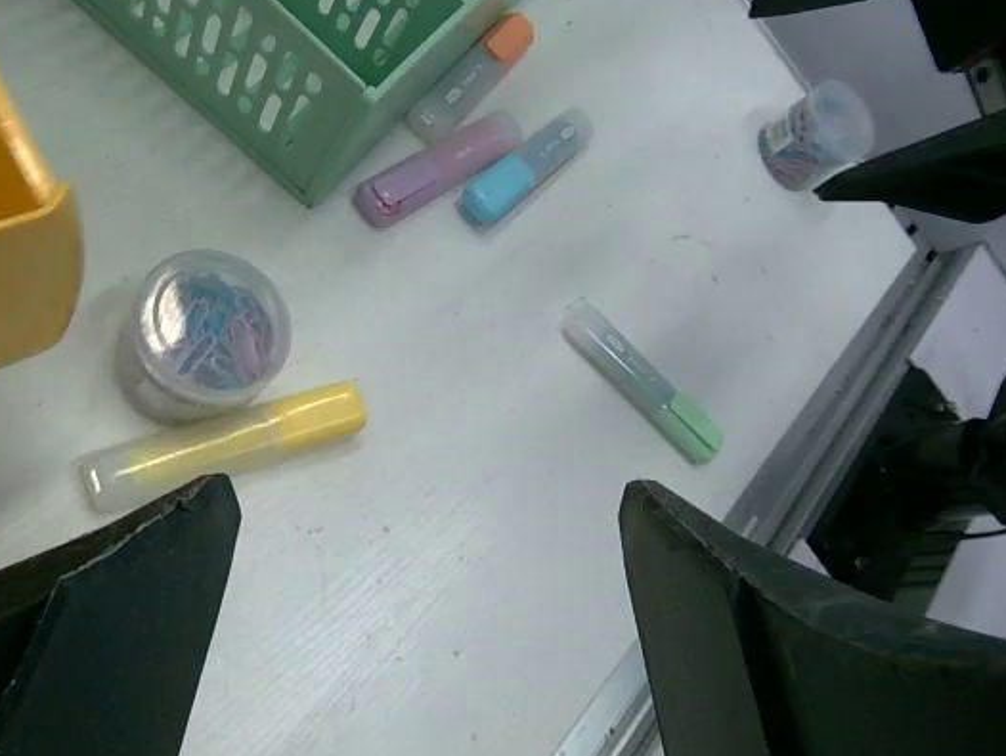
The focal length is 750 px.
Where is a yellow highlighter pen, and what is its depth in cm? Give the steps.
Pixel: (218, 446)
Endpoints: (85, 489), (362, 401)
Size in the image = √((362 - 85)² + (489 - 401)²) = 291 px
Physical size ≈ 11.8 cm
Depth = focal length × physical size / size in the image = 750 × 11.8 / 291 = 30.4 cm
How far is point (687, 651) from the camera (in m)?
0.107
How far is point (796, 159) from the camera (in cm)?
53.7
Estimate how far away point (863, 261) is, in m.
0.579
